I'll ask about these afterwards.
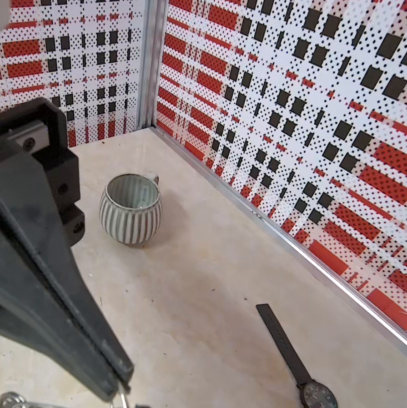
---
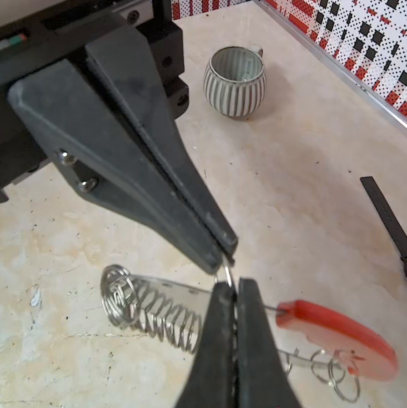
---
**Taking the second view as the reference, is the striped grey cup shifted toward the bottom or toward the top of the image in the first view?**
toward the bottom

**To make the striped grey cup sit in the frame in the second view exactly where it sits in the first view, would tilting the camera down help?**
no

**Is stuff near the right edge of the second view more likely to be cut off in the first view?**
no

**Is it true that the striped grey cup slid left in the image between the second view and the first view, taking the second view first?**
yes

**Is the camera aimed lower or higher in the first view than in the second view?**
higher

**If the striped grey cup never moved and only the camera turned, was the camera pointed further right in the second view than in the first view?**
no

